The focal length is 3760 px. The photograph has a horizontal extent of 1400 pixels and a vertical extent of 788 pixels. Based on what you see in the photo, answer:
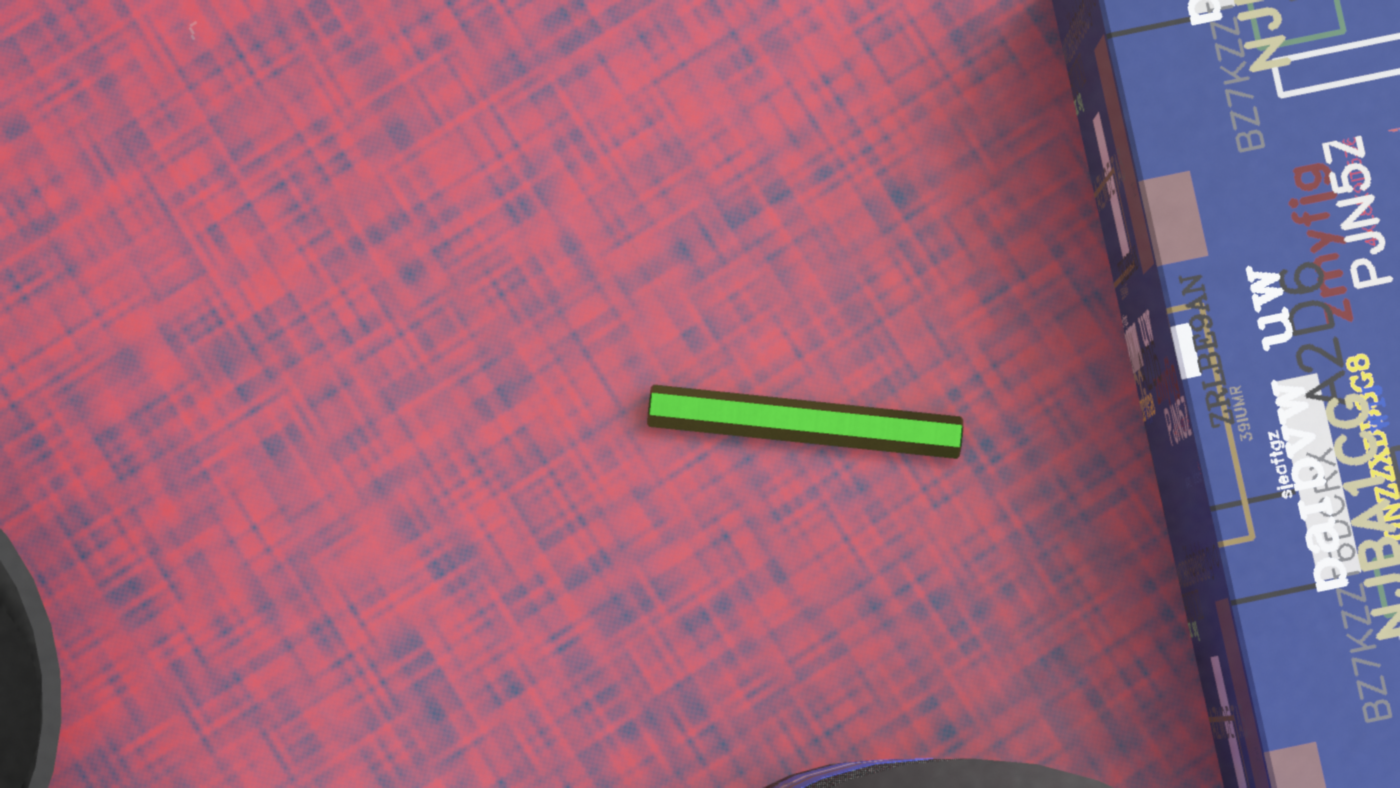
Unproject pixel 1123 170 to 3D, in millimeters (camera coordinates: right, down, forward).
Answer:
(73, -39, 649)

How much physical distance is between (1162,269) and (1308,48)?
45 millimetres

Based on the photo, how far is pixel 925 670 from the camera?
2.244 ft

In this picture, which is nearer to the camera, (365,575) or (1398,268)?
(1398,268)

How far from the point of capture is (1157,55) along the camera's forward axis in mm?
636

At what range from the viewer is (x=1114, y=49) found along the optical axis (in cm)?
63.6

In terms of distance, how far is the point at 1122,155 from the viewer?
647 millimetres

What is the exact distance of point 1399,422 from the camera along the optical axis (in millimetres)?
630

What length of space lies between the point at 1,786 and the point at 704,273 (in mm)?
158

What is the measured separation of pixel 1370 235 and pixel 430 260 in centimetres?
17.2

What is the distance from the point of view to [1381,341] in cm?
63.2

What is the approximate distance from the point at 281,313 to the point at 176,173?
33mm

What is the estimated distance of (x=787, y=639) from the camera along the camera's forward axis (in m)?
0.684

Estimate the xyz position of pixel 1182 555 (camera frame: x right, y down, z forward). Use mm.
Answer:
(86, 29, 673)

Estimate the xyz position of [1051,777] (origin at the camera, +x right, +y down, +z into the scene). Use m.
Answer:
(0.042, 0.046, 0.449)

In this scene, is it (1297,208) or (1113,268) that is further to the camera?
(1113,268)

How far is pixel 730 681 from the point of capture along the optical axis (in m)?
0.684

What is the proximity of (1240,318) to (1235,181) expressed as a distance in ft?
0.076

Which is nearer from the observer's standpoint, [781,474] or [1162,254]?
[1162,254]

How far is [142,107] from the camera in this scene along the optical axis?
2.275 ft

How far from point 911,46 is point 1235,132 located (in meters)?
0.082
